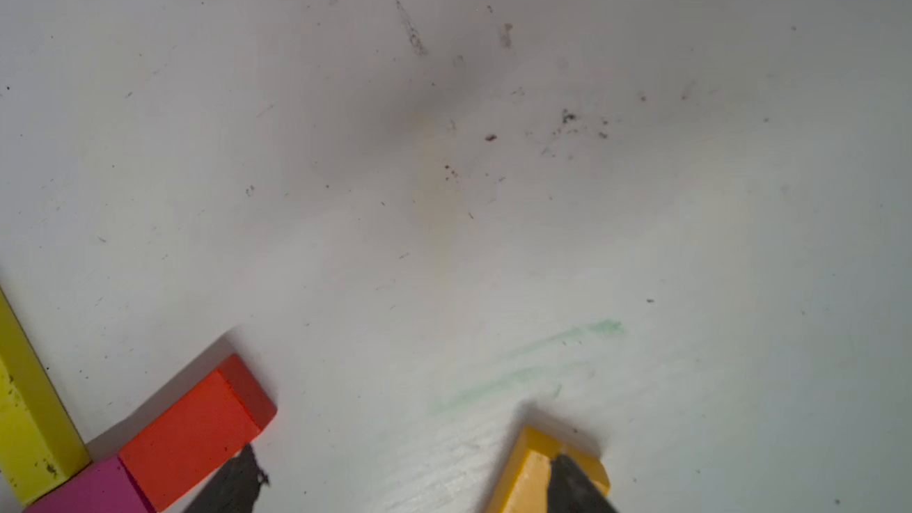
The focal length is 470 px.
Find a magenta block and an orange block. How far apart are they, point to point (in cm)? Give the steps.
Magenta block: at (95, 506), depth ≈ 19.2 cm
Orange block: at (225, 411), depth ≈ 17.7 cm
Offset across the image ≈ 7.3 cm
Depth offset = 19.2 - 17.7 = 1.5 cm
Total distance = sqrt(offset across the image^2 + depth offset^2) = sqrt(7.3^2 + 1.5^2) = 7.5 cm
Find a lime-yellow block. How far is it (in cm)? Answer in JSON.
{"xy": [2, 381], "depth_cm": 19.7}
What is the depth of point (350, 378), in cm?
18.3
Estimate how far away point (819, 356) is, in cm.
15.1
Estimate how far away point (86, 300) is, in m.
0.202
